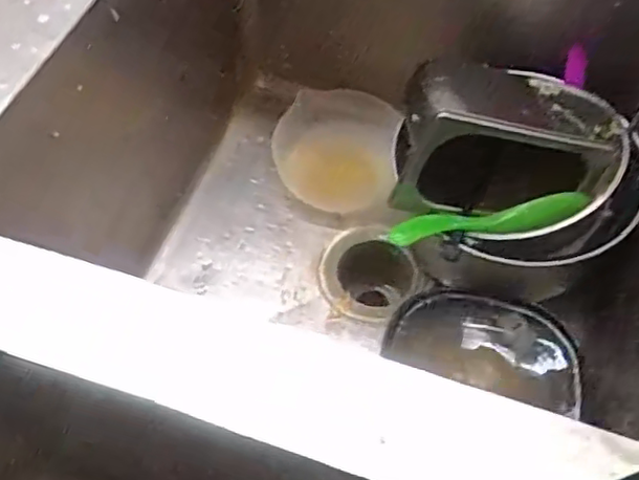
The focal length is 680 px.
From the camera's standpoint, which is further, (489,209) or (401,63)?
(401,63)

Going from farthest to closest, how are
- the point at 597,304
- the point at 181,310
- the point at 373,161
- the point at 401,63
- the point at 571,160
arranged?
the point at 401,63
the point at 373,161
the point at 597,304
the point at 571,160
the point at 181,310

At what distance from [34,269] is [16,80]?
0.16m

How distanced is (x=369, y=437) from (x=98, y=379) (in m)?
0.14

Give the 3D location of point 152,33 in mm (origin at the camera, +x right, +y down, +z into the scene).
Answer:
(-199, -246, 814)

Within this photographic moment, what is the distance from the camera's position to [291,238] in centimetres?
76.4

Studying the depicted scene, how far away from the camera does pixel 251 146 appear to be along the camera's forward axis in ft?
2.71

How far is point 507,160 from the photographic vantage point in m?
0.58

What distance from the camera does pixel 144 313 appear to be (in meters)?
0.36

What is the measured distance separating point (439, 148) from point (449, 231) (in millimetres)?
81

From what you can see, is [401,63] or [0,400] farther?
[401,63]

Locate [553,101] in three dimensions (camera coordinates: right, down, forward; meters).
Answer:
(0.235, -0.139, 0.685)

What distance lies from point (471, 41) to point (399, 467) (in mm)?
631

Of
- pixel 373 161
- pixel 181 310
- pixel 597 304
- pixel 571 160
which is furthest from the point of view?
pixel 373 161

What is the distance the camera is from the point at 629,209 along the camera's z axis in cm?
61.9

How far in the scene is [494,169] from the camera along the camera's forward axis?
1.920 ft

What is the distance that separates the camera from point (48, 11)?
19.59 inches

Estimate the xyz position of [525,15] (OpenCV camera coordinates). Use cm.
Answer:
(23.3, -25.5, 77.4)

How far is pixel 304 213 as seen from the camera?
0.79 meters

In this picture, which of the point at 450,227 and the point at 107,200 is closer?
the point at 450,227

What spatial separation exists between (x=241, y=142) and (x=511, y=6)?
13.50 inches

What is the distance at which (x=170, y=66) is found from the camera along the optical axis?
2.729ft

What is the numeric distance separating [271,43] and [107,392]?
0.64 meters
